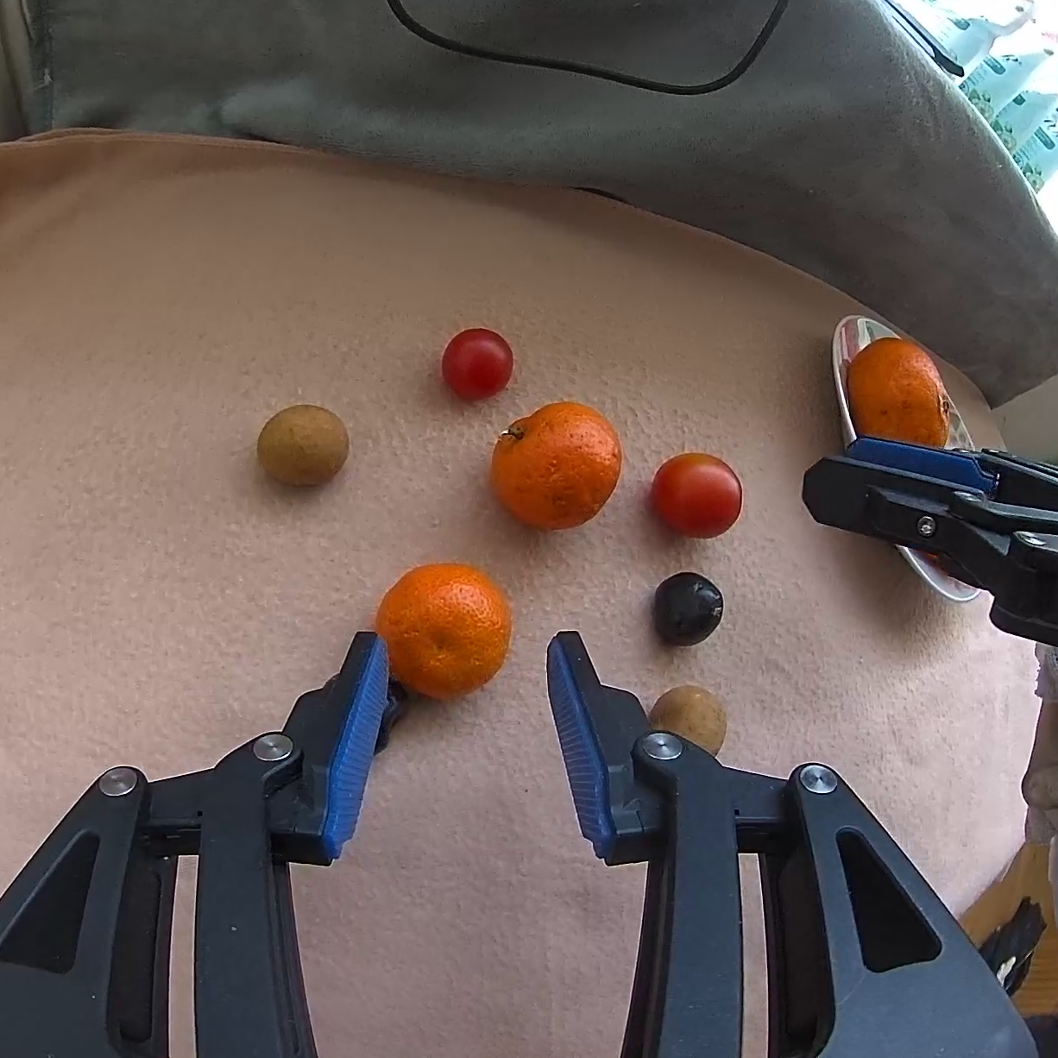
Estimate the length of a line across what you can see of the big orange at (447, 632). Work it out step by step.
True size ≈ 3.6 cm
Edge pixels: (423, 565), (469, 692)
Size in the image = √((469 - 423)² + (692 - 565)²) = 135 px
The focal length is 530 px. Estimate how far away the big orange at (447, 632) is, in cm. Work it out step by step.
Depth = focal length × true size / size in the image = 530 × 3.6 / 135 = 14.1 cm
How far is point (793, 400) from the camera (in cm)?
23.4
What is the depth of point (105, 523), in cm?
13.6
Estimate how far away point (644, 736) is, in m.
0.08
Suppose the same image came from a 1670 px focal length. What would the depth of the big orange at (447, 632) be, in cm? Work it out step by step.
Depth = focal length × true size / size in the image = 1670 × 3.6 / 135 = 44.5 cm
